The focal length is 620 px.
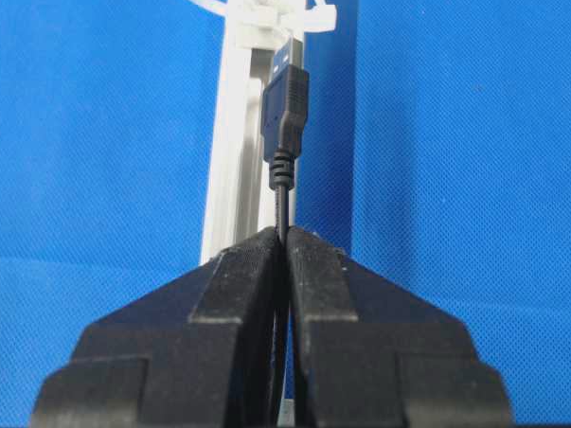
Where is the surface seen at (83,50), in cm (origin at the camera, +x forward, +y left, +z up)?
(24.8, 8.1, 6.6)

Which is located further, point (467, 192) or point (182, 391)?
point (467, 192)

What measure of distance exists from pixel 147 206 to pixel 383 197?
0.089 meters

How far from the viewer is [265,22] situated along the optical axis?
0.215 m

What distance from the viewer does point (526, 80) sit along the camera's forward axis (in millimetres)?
253

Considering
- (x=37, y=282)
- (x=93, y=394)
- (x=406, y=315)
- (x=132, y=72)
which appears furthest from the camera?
(x=132, y=72)

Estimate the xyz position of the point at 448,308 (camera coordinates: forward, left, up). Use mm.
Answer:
(220, -58, -34)

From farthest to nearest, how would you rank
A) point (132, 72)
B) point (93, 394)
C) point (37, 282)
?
1. point (132, 72)
2. point (37, 282)
3. point (93, 394)

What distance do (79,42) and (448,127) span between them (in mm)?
152

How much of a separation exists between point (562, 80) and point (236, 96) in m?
0.137

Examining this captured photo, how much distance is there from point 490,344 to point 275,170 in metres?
0.108

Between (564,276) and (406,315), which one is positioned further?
(564,276)

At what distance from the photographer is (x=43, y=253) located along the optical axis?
21.9 cm

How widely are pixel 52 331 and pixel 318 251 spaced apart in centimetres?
12.4

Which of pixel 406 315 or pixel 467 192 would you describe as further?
pixel 467 192

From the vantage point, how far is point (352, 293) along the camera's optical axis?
0.097 metres

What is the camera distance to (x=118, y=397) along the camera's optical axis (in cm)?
6.5

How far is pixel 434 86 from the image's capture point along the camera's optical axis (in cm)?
25.0

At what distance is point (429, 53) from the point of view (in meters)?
0.255

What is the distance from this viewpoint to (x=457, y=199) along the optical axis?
9.22 inches

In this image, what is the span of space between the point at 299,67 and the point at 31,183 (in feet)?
0.387

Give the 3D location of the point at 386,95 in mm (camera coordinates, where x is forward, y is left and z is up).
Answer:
(248, -41, 48)

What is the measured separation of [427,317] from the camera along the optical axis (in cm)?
8.4
